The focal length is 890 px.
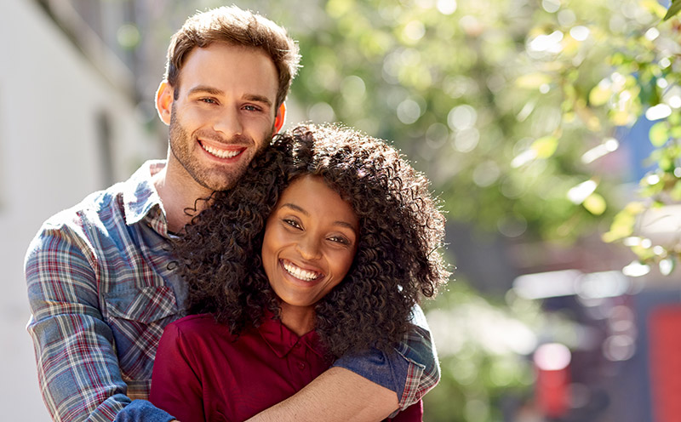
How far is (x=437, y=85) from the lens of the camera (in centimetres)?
795

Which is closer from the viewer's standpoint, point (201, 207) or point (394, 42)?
point (201, 207)

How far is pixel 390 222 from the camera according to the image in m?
2.53

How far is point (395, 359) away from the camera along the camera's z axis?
8.10ft

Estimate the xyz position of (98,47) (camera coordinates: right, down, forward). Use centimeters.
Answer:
(-271, -183, 991)

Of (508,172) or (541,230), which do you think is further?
(541,230)

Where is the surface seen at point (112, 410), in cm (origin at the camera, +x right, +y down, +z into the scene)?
(-58, 51, 226)

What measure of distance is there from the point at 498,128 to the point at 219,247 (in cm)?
607

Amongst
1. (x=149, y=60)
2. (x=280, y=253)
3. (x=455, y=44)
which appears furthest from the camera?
(x=149, y=60)

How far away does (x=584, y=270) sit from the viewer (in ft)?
56.1

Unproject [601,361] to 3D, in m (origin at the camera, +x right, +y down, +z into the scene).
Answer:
(4.11, 2.37, 13.97)

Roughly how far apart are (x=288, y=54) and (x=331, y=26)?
5.37m

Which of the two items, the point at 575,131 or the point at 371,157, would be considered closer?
the point at 371,157

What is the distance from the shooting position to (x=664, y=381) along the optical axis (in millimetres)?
10234

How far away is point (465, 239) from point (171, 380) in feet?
35.1

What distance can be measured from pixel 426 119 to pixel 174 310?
6.30 metres

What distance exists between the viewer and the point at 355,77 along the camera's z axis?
27.5ft

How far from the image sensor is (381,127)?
29.0 ft

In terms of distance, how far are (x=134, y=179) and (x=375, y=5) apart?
4369mm

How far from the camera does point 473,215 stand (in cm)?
927

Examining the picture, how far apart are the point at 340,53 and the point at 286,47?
548cm

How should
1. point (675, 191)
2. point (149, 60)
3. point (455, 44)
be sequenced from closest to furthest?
point (675, 191), point (455, 44), point (149, 60)

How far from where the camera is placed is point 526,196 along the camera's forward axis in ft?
28.8
